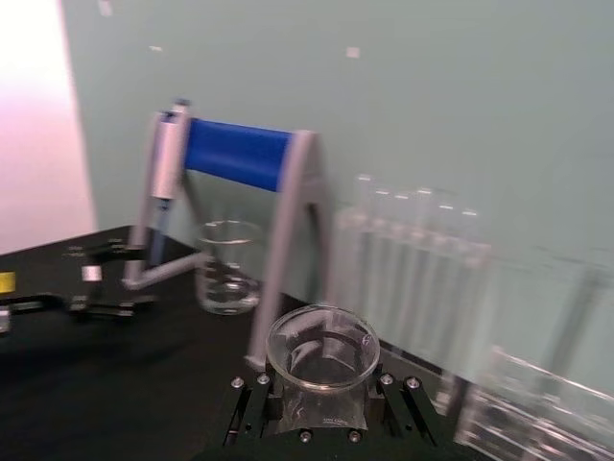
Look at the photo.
Report the depth value at the spot at pixel (320,122).
488 millimeters
Find the distance between the spot at pixel (227,25) and the camera.
549 millimeters
Please give distance of the spot at pixel (567,289) from the spot at pixel (480,447).
171 millimeters
How far is the spot at pixel (567,289) from where the picture was taken?
356 millimeters
Which is farther from the spot the photo was taken from, the spot at pixel (480,447) or the spot at pixel (264,125)?
the spot at pixel (264,125)
